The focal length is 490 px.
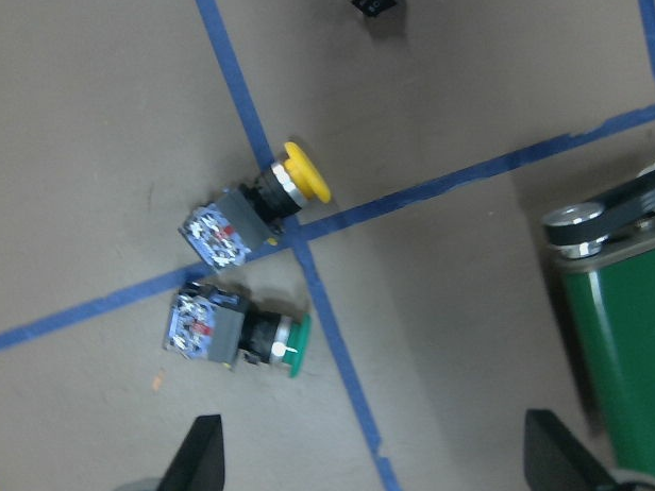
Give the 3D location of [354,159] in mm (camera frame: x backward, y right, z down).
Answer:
(-291, 16, -51)

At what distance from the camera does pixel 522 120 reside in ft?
0.960

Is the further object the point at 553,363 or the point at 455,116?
the point at 553,363

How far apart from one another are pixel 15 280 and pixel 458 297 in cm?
26.8

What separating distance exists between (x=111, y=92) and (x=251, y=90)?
0.077 m

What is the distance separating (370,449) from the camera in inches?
12.95

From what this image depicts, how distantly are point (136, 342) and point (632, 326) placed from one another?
27.7 cm

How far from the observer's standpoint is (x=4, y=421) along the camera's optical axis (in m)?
0.307

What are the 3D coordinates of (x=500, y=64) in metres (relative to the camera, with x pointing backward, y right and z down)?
(-0.286, 0.100, -0.105)

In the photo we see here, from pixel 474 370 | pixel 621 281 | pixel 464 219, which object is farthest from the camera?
pixel 474 370

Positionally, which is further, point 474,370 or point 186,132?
point 474,370

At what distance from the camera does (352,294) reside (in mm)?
307

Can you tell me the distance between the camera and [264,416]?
319 mm

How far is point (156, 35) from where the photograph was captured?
0.270 metres

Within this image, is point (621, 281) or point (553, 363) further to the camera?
point (553, 363)

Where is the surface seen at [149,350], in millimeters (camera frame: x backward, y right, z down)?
(-306, -110, 65)

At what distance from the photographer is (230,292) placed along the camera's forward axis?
0.301m

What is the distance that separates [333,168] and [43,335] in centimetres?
20.2

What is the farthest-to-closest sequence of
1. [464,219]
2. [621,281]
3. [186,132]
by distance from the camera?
[464,219] → [186,132] → [621,281]

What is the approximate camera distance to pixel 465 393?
32.5cm

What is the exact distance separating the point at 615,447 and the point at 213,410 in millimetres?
236

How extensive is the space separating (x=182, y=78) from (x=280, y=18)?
63 mm

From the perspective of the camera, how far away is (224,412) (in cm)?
31.7
